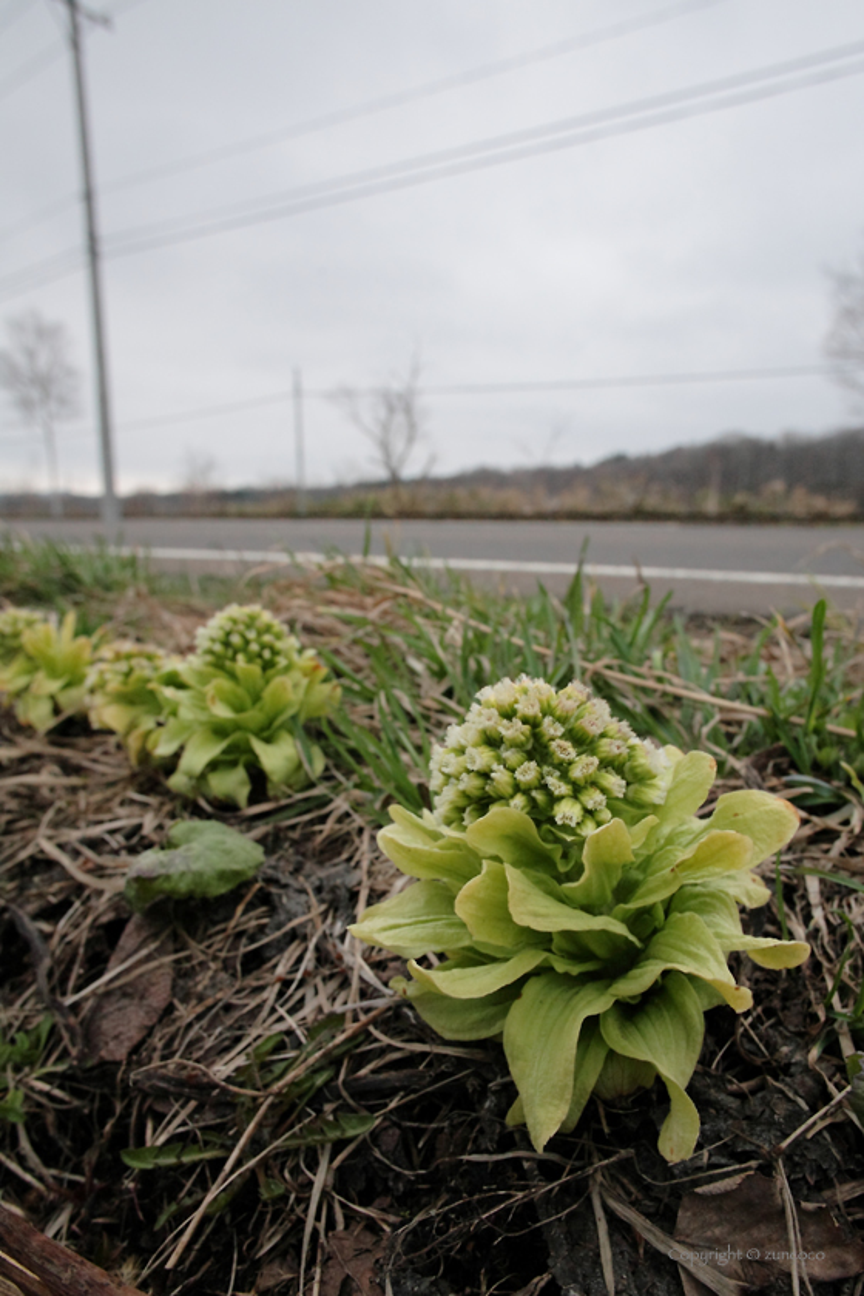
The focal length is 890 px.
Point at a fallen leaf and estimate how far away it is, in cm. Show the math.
Position in the image: (133, 992)
Edges: (105, 1060), (159, 921)
Apparent size = sqrt((159 - 105)^2 + (1060 - 921)^2) = 149 px
Real size: about 6.3 cm
Distance = focal length * real size / apparent size = 890 * 6.3 / 149 = 37.6 cm
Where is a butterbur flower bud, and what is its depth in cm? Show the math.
Position in the image: (545, 759)
Edges: (434, 753), (665, 766)
Apparent size = sqrt((665 - 434)^2 + (766 - 753)^2) = 231 px
Real size: about 7.3 cm
Distance = focal length * real size / apparent size = 890 * 7.3 / 231 = 28.1 cm
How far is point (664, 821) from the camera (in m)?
0.30
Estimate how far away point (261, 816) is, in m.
0.45
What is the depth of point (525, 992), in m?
0.27
